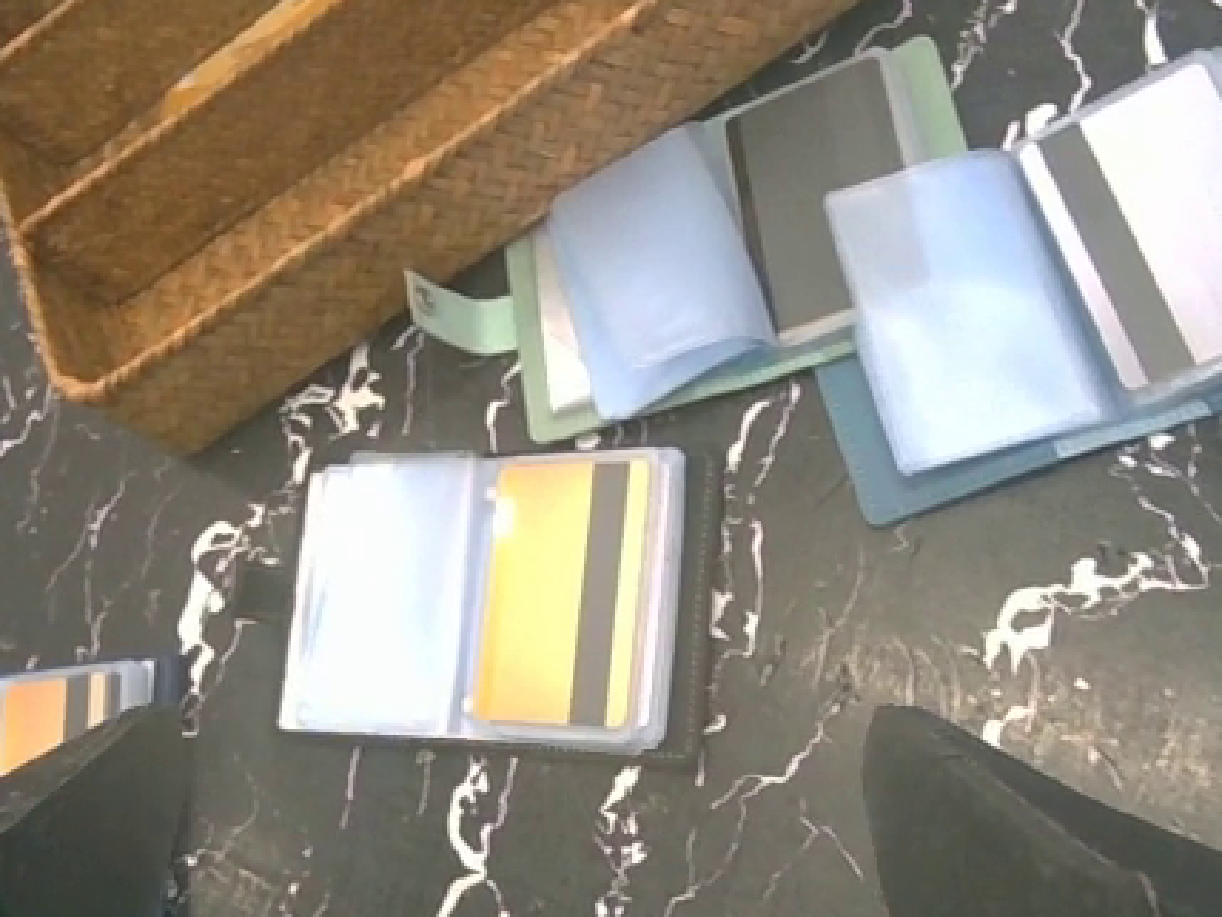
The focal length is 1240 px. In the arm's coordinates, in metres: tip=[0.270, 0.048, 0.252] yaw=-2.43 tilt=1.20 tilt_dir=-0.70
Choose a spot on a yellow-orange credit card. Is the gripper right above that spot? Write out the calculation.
Yellow-orange credit card: at (573, 505)
Going straight down, the gripper lands at: (826, 857)
Gap right in the picture: about -0.069 m
Gap up in the picture: about 0.114 m
Picture right, in the arm's axes = (cos(yaw), sin(yaw)) = (cos(-2.43), sin(-2.43)) = (-0.757, -0.653)
Picture up, in the arm's axes = (-sin(yaw), cos(yaw)) = (0.653, -0.757)
Move = gap right * picture right + gap up * picture up = -0.069 * (-0.757, -0.653) + 0.114 * (0.653, -0.757) = (0.127, -0.041) m
Goal = tip + move = (0.270, 0.048) + (0.127, -0.041) = (0.397, 0.007) m
Distance to move = sqrt(0.127^2 + (-0.041)^2) = 0.133 m
Lined up (within 0.02 m)? 0.133 >= 0.02, so no
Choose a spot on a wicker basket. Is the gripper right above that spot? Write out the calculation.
Wicker basket: at (220, 212)
Going straight down, the gripper lands at: (826, 857)
Gap right in the picture: about -0.214 m
Gap up in the picture: about 0.257 m
Picture right, in the arm's axes = (cos(yaw), sin(yaw)) = (cos(-2.43), sin(-2.43)) = (-0.757, -0.653)
Picture up, in the arm's axes = (-sin(yaw), cos(yaw)) = (0.653, -0.757)
Move = gap right * picture right + gap up * picture up = -0.214 * (-0.757, -0.653) + 0.257 * (0.653, -0.757) = (0.330, -0.055) m
Goal = tip + move = (0.270, 0.048) + (0.330, -0.055) = (0.600, -0.007) m
Distance to move = sqrt(0.330^2 + (-0.055)^2) = 0.335 m
Lined up (within 0.02 m)? 0.335 >= 0.02, so no
